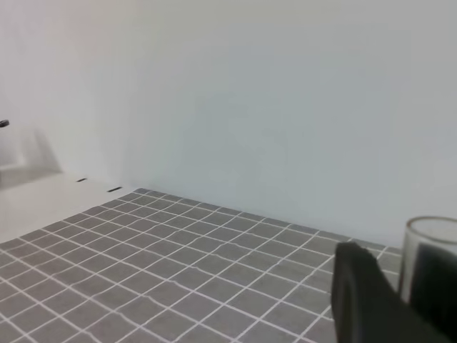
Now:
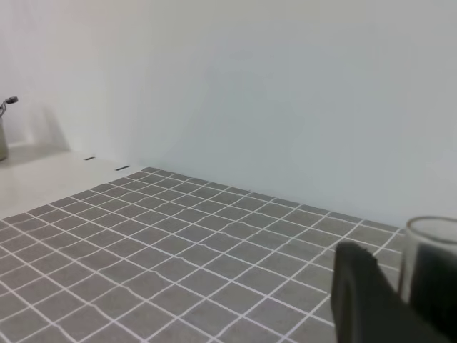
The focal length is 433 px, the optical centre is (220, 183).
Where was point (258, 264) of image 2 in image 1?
[250, 286]
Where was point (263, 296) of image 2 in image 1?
[255, 320]
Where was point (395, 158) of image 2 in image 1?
[379, 178]
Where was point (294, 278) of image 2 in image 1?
[285, 300]
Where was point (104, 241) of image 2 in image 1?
[97, 266]
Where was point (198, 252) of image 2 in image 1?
[191, 275]
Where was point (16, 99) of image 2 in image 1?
[7, 123]
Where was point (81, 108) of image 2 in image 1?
[73, 130]
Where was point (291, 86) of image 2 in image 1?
[278, 109]
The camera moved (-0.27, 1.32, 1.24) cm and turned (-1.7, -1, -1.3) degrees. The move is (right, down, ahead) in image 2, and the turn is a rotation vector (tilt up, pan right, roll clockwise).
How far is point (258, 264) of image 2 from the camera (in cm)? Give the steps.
Match in image 1: (250, 286)
Lens distortion: small
Corrected for the turn = (250, 286) rotated by (1.7, 1, 1.3) degrees = (255, 273)
Shift in y = 273 - 264 = 9 px, too small to triangulate
Depth by eye: about 48.7 cm
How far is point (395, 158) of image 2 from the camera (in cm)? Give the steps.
Match in image 1: (379, 178)
Lens distortion: small
Corrected for the turn = (379, 178) rotated by (1.7, 1, 1.3) degrees = (388, 169)
Shift in y = 169 - 158 = 11 px
Pixels from centre = 169 - 183 = -14 px
Depth = (focal length * move down - pixels from centre * move ahead) / shift = (433 * 1.32 - (-14) * 1.24) / 11 = (571.56 - (-17.36)) / 11 = 588.92 / 11 = 53.5 cm
